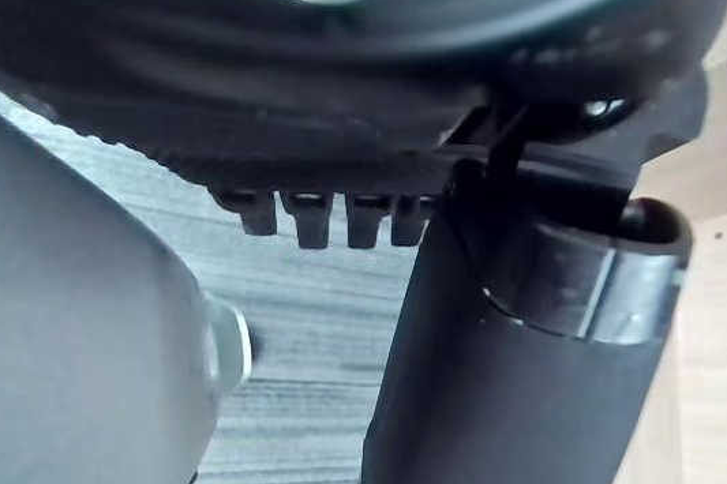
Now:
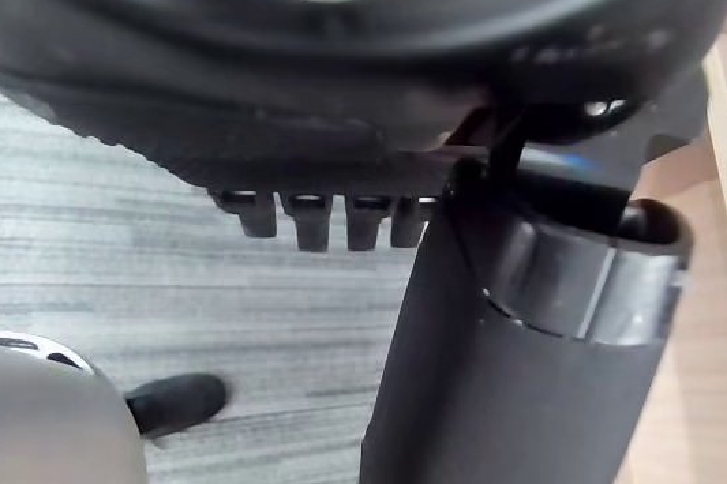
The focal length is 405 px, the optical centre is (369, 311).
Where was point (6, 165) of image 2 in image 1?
hidden
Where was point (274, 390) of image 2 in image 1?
[307, 355]
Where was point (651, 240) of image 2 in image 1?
on the gripper
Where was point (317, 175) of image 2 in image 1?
on the gripper
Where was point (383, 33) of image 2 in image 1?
on the gripper
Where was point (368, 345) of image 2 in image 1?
hidden
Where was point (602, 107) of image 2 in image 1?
on the gripper
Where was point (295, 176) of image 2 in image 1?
on the gripper
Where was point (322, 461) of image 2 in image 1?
[349, 443]
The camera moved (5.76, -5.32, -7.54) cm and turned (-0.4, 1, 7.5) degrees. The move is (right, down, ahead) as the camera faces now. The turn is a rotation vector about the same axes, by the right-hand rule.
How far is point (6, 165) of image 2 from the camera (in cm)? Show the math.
Same point in image 1: hidden, so can't triangulate
Depth ≈ 51.5 cm
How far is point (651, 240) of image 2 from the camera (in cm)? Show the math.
Same point in image 1: it moves with the camera, so can't triangulate
Depth ≈ 4.8 cm
